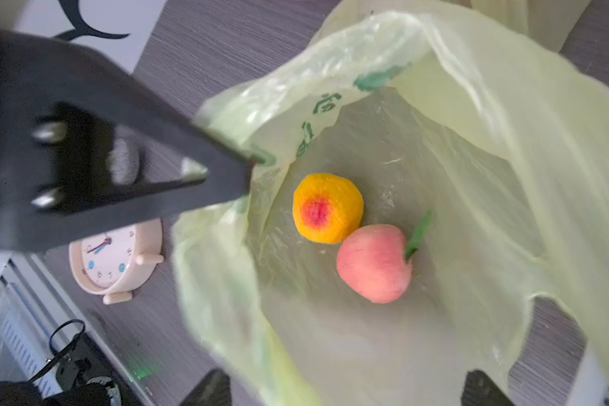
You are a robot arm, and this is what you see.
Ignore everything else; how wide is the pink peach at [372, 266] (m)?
Roughly 0.058 m
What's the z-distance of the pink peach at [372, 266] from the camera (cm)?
Roughly 28.7 cm
